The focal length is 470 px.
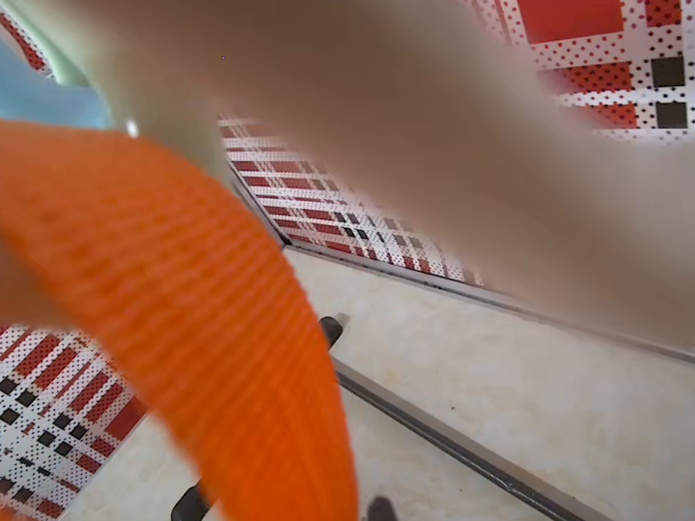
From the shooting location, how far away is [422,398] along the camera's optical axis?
55.7 centimetres

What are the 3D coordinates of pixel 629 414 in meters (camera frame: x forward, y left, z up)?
(0.444, -0.265, -0.135)

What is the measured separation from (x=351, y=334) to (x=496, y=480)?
285mm

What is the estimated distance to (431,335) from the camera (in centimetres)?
61.3

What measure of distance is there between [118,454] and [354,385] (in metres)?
0.419

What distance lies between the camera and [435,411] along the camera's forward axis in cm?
53.8

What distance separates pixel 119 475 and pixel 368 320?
438 millimetres

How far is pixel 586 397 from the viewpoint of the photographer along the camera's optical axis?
0.473m

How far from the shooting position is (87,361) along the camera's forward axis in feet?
2.559

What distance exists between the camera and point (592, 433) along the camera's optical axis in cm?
44.8

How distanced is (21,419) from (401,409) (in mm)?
593

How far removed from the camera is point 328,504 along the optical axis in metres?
0.067

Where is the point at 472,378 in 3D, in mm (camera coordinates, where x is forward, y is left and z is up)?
(544, -144, -127)

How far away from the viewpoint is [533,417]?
0.484 m

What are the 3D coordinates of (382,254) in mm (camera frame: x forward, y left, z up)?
(780, -57, 9)

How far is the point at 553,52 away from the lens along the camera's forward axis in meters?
0.355
